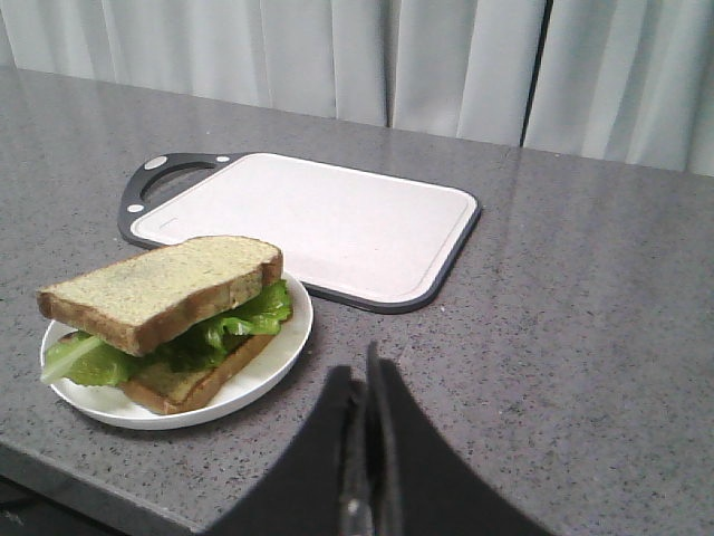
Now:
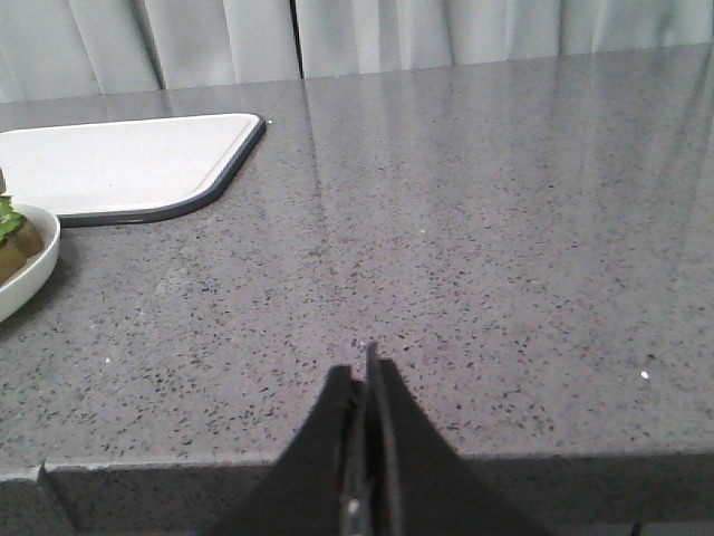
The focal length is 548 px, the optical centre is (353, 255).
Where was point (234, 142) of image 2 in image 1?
[452, 230]
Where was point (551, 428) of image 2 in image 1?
out of view
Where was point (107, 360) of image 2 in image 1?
hidden
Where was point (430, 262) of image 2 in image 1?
[622, 464]
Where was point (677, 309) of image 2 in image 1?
out of view
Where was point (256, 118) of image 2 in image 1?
[473, 203]
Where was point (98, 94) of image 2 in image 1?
[334, 118]
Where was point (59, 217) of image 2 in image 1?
[306, 287]
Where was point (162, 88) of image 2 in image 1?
[388, 125]
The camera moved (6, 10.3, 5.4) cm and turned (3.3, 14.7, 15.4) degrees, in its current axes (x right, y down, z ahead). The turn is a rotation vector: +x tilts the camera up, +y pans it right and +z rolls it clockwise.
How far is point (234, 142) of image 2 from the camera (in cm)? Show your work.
Match in image 1: (452, 230)
Lens distortion: small
Without the rotation = (452, 230) rotated by (-3.3, -14.7, -15.4) degrees = (306, 255)
Disparity in y = 255 - 142 = 113 px
Pixels from centre = 255 - 255 = 0 px
Depth = (focal length × move down - pixels from centre × move ahead) / disparity = (548 × 10.3 - 0 × 5.4) / 113 = (5644.4 - 0) / 113 = 5644.4 / 113 = 50.0 cm
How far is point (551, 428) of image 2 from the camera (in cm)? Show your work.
Match in image 1: out of view, so can't triangulate
Depth ≈ 19.5 cm
